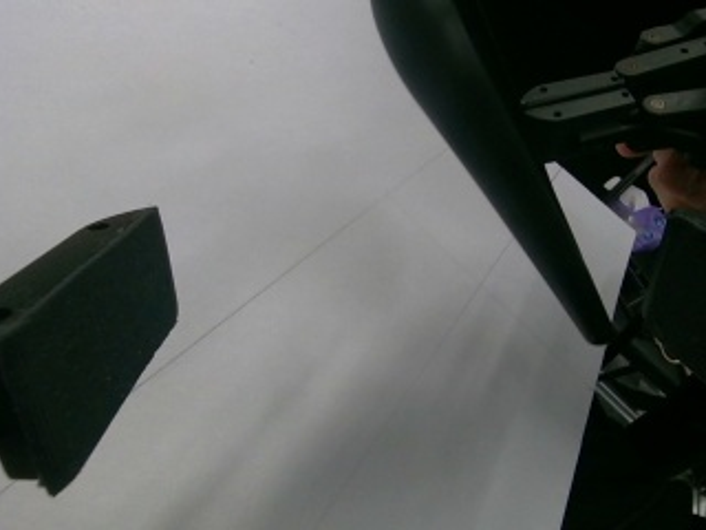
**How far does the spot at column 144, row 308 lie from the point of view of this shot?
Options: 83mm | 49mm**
83mm

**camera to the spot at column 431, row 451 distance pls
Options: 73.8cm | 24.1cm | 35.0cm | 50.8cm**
24.1cm

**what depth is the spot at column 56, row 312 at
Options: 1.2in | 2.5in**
2.5in

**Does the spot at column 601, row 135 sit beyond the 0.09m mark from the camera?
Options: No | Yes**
Yes

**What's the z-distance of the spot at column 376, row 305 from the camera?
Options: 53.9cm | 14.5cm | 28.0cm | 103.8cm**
28.0cm

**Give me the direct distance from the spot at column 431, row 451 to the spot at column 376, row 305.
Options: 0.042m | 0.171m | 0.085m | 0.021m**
0.085m

